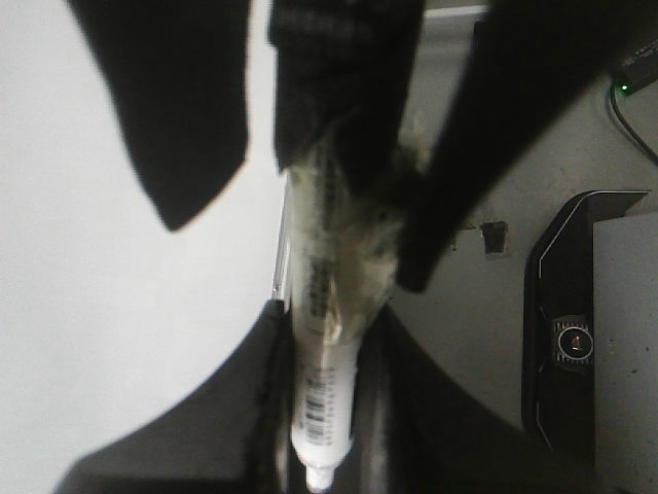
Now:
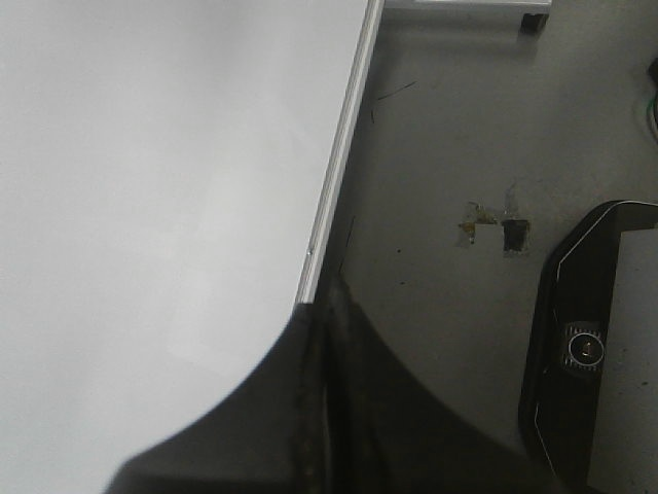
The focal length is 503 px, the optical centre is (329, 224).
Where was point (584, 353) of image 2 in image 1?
[574, 347]
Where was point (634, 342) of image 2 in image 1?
[619, 331]
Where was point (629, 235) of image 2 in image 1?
[602, 225]
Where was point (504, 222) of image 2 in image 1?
[482, 226]
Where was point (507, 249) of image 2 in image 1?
[488, 252]
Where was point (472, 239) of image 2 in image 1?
[453, 246]
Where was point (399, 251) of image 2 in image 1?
hidden
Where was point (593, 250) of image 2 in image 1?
[571, 244]
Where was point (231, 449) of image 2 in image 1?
on the gripper
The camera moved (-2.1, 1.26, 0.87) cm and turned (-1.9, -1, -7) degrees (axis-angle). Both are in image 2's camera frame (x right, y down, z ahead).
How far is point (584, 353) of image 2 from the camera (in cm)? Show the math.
In image 1: (574, 347)
Lens distortion: small
With the camera's turn undone = (574, 347) rotated by (1.9, 1, 7) degrees = (567, 360)
Parallax in x = 567 - 584 = -17 px
Pixels from centre = 567 - 329 = 238 px
Depth = (focal length * move right - pixels from centre * move ahead) / parallax = (503 * (-2.1) - 238 * 0.87) / (-17) = (-1056.3 - 207.06) / (-17) = -1263.36 / (-17) = 74.3 cm
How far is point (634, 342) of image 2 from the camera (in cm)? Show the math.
In image 1: (619, 331)
Lens distortion: small
With the camera's turn undone = (619, 331) rotated by (1.9, 1, 7) degrees = (614, 350)
Parallax in x = 614 - 634 = -20 px
Pixels from centre = 614 - 329 = 285 px
Depth = (focal length * move right - pixels from centre * move ahead) / parallax = (503 * (-2.1) - 285 * 0.87) / (-20) = (-1056.3 - 247.95) / (-20) = -1304.25 / (-20) = 65.2 cm
